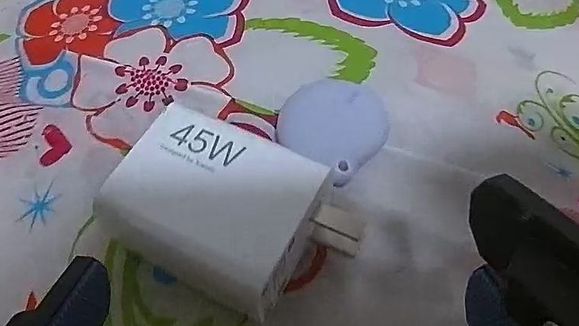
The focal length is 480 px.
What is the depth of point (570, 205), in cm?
15.0
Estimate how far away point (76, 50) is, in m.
0.201
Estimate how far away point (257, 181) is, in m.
0.128
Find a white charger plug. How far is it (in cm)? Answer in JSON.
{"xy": [226, 209], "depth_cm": 12.3}
